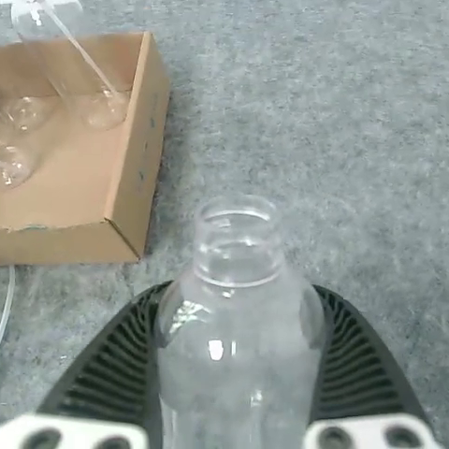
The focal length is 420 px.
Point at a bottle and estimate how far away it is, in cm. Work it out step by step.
Position in the image: (81, 70)
Endpoints: (45, 73), (96, 46)
Span in pixels = √((96 − 45)² + (73 − 46)²) = 58 px
Actual span ≈ 4.3 cm
Depth = focal length × actual span / span in pixels = 420 × 4.3 / 58 = 31.1 cm
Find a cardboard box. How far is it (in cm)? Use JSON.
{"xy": [81, 210], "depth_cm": 30.0}
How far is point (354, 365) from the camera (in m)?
0.095
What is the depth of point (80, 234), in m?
0.231
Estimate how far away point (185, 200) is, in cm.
29.5
